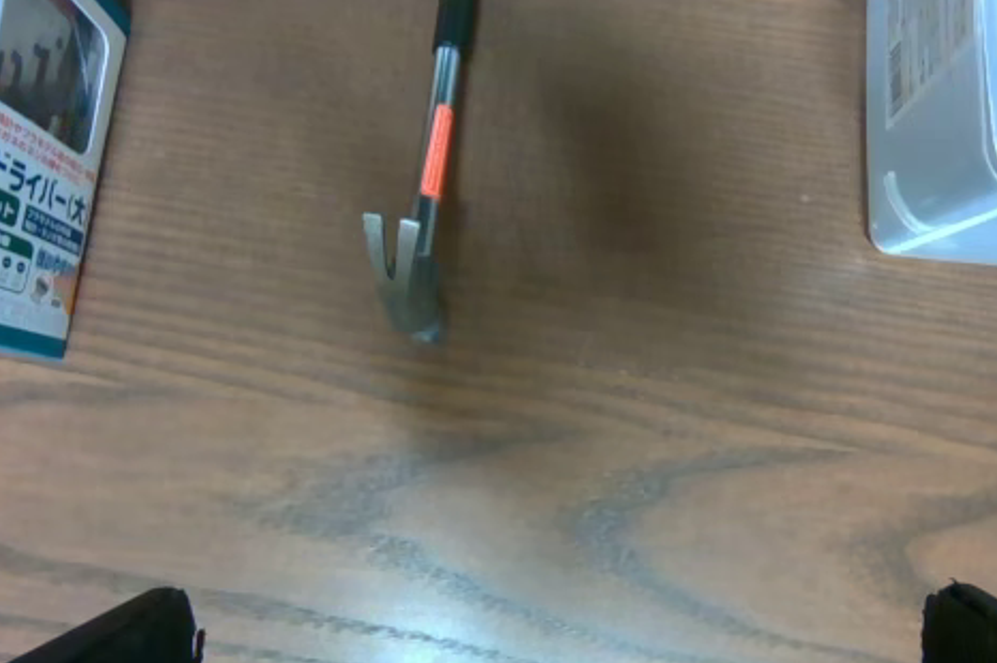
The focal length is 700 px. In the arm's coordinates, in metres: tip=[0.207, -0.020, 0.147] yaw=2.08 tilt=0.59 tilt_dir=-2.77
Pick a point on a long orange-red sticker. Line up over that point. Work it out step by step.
Long orange-red sticker: at (439, 142)
Where the gripper would land: (535, 523)
Offset right in the picture ≈ -0.036 m
Offset up in the picture ≈ 0.130 m
Picture right, in the arm's axes = (cos(yaw), sin(yaw)) = (cos(2.08), sin(2.08)) = (-0.487, 0.873)
Picture up, in the arm's axes = (-sin(yaw), cos(yaw)) = (-0.873, -0.487)
Move = offset right × picture right + offset up × picture up = -0.036 × (-0.487, 0.873) + 0.130 × (-0.873, -0.487) = (-0.096, -0.095) m
Goal = tip + move = (0.207, -0.020) + (-0.096, -0.095) = (0.111, -0.115) m
Distance to move = √((-0.096)² + (-0.095)²) = 0.135 m
Lined up before the move (within 0.02 m)? 0.135 ≥ 0.02, so no
